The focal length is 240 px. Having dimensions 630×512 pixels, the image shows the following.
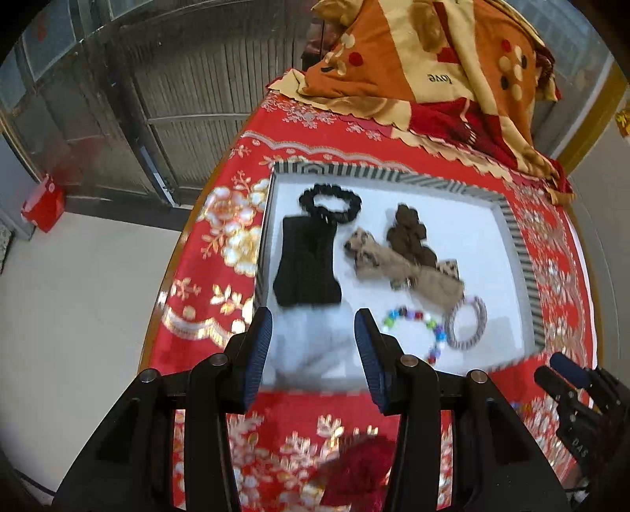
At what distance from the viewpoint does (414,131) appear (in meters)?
0.354

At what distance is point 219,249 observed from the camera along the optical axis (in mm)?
236

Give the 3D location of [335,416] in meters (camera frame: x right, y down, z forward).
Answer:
(0.021, 0.140, 0.179)

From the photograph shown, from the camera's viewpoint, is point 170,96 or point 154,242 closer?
point 170,96

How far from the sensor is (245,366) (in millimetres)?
76

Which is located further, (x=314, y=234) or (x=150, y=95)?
(x=150, y=95)

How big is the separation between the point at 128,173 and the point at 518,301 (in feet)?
4.860

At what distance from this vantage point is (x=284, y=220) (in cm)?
22.1

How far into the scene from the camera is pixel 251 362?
0.080 metres

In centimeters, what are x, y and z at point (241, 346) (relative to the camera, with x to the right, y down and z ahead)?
(-2.7, 3.4, 8.6)

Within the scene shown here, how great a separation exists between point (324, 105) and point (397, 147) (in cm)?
15.1

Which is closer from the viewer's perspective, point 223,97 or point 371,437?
point 371,437

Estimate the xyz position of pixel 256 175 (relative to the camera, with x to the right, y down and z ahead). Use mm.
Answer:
(-69, -102, 286)

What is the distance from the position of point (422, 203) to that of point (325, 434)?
282mm

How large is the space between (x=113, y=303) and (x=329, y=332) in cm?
133.4

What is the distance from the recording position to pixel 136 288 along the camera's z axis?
1005mm

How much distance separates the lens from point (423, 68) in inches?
13.08

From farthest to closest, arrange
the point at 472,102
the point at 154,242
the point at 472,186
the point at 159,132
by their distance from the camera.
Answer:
1. the point at 154,242
2. the point at 159,132
3. the point at 472,102
4. the point at 472,186

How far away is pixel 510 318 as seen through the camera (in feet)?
0.730

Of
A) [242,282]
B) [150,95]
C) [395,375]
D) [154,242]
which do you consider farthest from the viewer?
[154,242]

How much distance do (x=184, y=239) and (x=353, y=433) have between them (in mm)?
253

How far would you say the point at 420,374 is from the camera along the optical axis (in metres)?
0.068

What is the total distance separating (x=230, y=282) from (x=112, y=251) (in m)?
1.388
